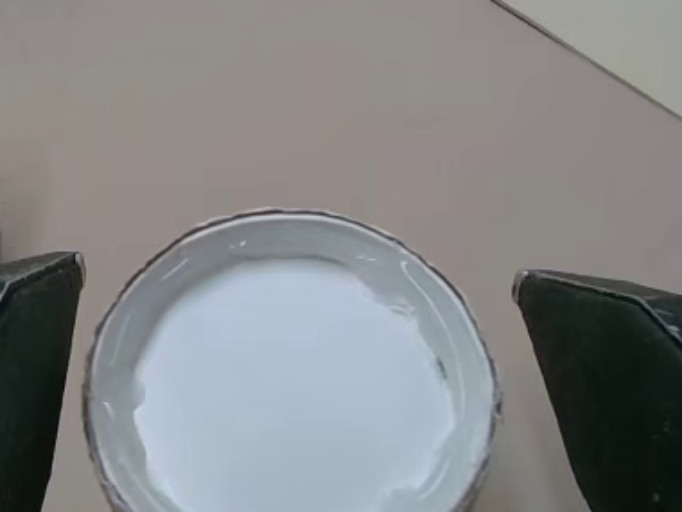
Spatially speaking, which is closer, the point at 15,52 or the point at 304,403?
the point at 304,403

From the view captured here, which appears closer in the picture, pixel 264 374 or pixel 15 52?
pixel 264 374

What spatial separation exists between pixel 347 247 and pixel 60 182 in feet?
0.45

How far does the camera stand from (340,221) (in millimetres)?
109

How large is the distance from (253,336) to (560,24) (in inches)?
8.40

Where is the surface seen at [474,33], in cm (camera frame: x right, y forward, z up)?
(4.7, 25.9, 8.0)

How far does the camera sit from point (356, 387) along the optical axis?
0.09 meters

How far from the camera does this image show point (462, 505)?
84 mm

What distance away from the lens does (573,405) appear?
0.10m

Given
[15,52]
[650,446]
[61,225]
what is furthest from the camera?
[15,52]

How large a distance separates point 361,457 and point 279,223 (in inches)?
1.39

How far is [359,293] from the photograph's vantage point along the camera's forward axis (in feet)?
0.32

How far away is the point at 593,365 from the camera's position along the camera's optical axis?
91 millimetres

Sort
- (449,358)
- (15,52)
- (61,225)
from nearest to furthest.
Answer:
(449,358), (61,225), (15,52)

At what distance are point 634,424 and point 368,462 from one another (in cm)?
3.0

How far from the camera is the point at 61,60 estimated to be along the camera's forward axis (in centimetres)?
23.9

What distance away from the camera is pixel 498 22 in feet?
0.86

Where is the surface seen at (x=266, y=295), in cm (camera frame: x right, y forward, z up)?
(-1.0, 9.7, -0.5)

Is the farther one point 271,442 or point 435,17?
point 435,17

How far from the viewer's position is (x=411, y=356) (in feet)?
0.30

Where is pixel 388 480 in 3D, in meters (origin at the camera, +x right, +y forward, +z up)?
(0.005, 0.084, -0.026)

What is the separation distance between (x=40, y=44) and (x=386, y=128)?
0.424 feet
